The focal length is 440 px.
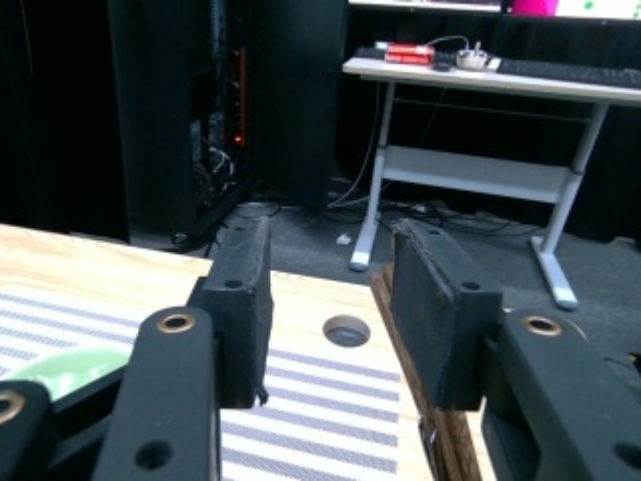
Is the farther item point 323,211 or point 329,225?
point 329,225

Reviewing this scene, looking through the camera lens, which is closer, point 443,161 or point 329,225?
point 443,161

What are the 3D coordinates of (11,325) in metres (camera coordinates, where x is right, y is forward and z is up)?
(-0.318, 0.428, -0.088)

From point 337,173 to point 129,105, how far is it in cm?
100.0

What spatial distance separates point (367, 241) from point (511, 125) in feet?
2.441

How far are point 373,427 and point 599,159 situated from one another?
1.912m

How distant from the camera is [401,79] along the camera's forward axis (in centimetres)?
130.7

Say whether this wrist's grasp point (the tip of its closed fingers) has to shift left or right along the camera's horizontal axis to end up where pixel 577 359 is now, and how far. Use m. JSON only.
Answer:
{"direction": "right", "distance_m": 0.034}

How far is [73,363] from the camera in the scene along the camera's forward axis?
31.4 cm

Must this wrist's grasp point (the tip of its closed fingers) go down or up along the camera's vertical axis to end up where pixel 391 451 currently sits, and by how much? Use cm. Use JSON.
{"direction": "down", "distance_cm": 15.9}

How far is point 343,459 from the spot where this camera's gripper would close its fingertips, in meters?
0.275

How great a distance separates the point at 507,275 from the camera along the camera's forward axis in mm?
1717

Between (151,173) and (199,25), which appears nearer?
(151,173)

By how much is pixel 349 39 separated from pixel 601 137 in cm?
109.3

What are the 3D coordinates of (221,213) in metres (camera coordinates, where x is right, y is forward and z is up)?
(-0.429, 1.858, 0.117)

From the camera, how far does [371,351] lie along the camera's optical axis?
0.437 meters

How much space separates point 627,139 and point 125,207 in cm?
192.8

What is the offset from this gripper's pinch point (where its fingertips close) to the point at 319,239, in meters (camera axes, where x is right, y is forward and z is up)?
(-0.010, 1.743, 0.011)

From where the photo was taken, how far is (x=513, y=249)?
6.231ft

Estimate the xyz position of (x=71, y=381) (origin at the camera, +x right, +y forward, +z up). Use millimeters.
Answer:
(-188, 316, -106)

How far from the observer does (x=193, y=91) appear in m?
1.658

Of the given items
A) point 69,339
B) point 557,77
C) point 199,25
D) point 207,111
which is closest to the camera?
point 69,339

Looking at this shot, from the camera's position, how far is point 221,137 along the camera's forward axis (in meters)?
1.910

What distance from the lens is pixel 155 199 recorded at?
64.11 inches

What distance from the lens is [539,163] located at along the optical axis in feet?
6.020

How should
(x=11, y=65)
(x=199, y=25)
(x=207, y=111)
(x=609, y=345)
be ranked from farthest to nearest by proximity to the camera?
1. (x=207, y=111)
2. (x=199, y=25)
3. (x=609, y=345)
4. (x=11, y=65)

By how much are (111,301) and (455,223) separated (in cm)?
182.2
